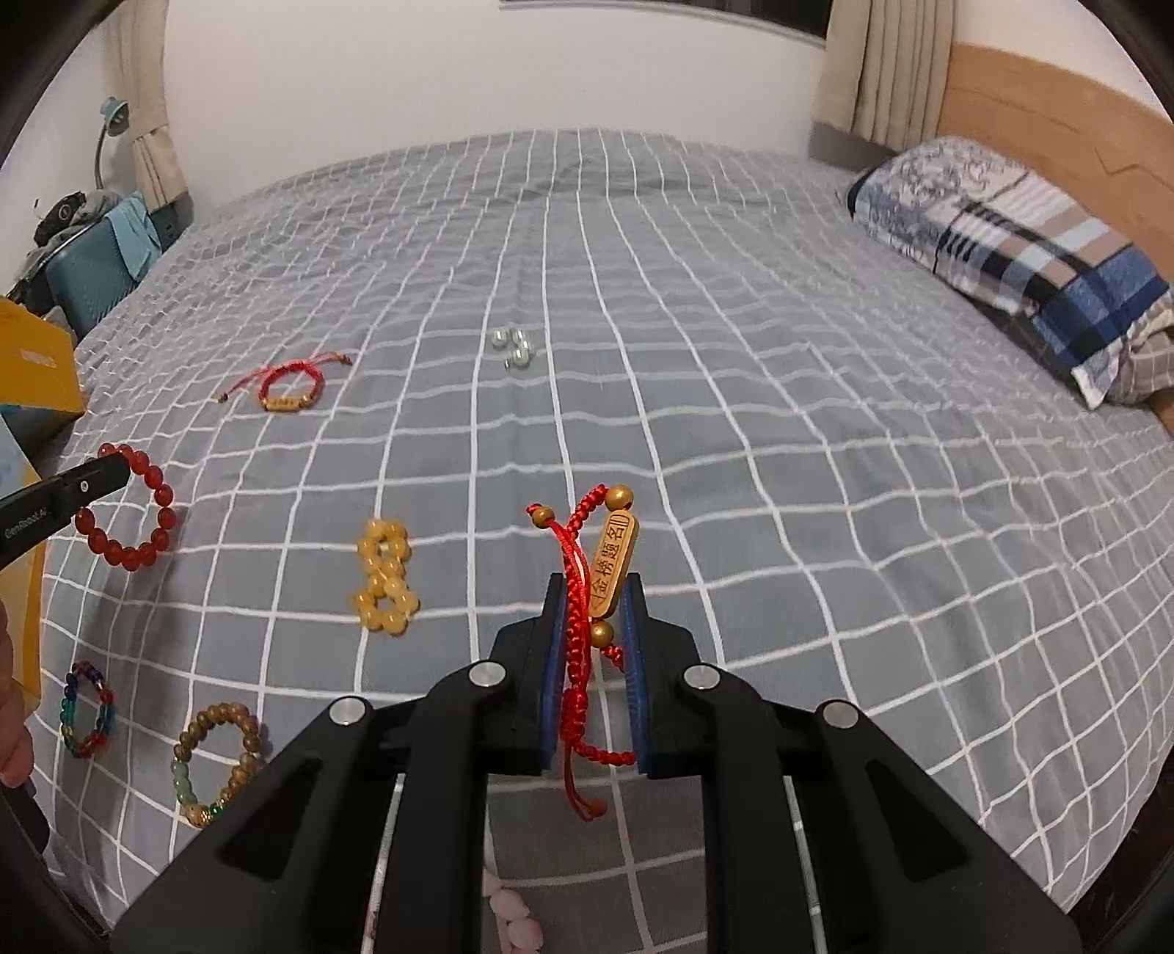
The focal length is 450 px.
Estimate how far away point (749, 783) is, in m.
0.049
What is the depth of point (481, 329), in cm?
32.2
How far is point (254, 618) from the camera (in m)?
0.157
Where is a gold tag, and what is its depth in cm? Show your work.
Pixel: (617, 541)
Edge pixels: (593, 618), (626, 510)
Size in the image = √((626 - 593)² + (618 - 510)²) = 113 px
True size ≈ 3.0 cm
Depth = focal length × true size / size in the image = 450 × 3.0 / 113 = 11.9 cm
